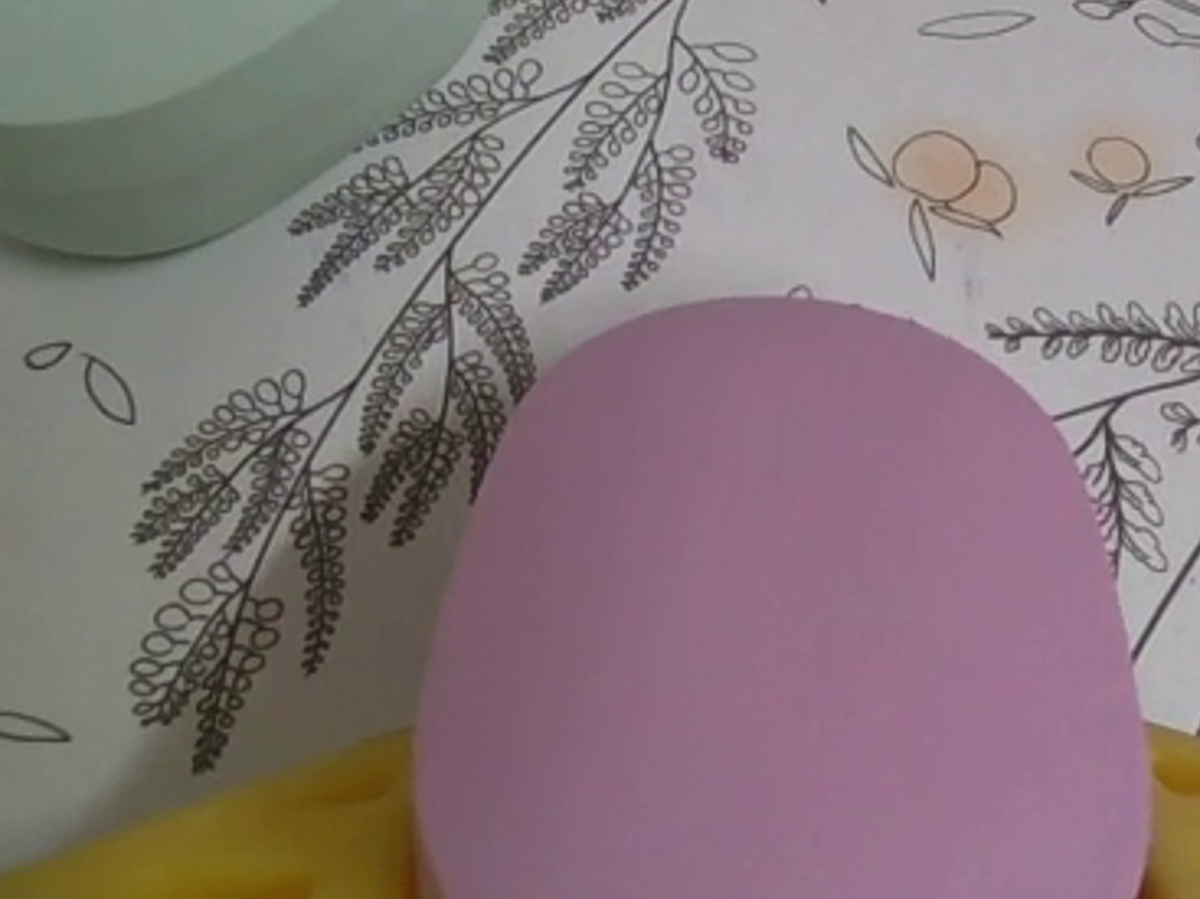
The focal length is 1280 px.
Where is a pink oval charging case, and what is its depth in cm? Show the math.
Position in the image: (779, 750)
Edge pixels: (423, 696), (1136, 696)
Size in the image = 1136 - 423 = 713 px
Physical size: about 3.9 cm
Distance = focal length * physical size / size in the image = 1280 * 3.9 / 713 = 7.0 cm
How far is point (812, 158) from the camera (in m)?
0.133
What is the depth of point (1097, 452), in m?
0.119
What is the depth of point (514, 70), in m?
0.134
